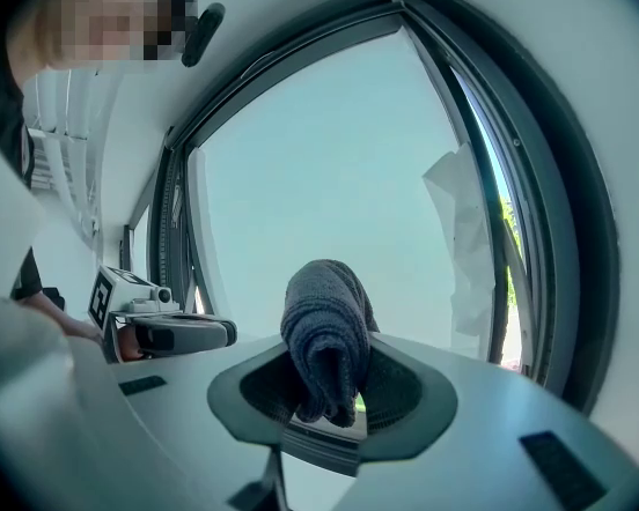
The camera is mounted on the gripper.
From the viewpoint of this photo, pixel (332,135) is 12.1in away.
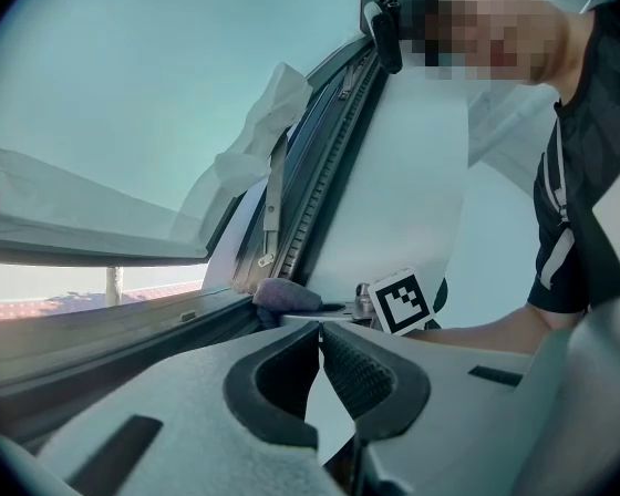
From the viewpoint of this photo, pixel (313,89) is 10.7in away.
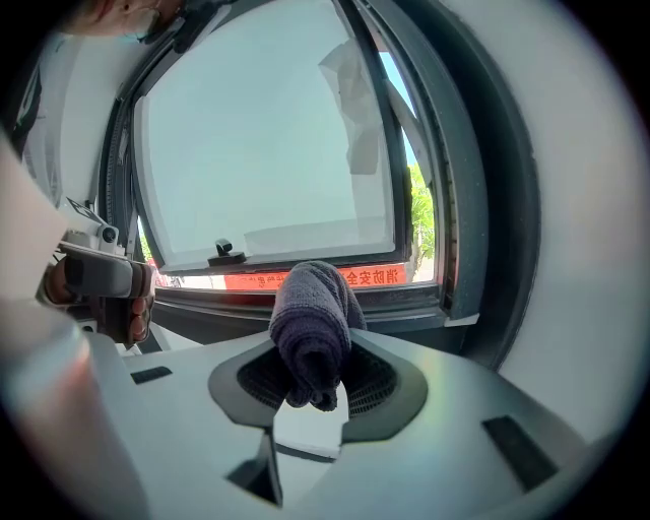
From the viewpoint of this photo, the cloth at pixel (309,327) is 2.4in away.
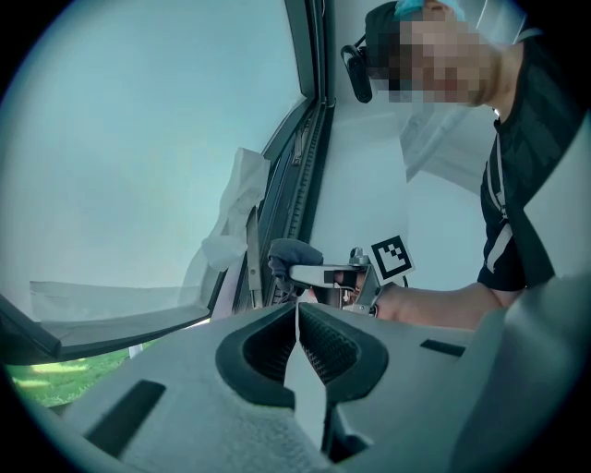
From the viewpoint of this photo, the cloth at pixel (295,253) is 8.7in away.
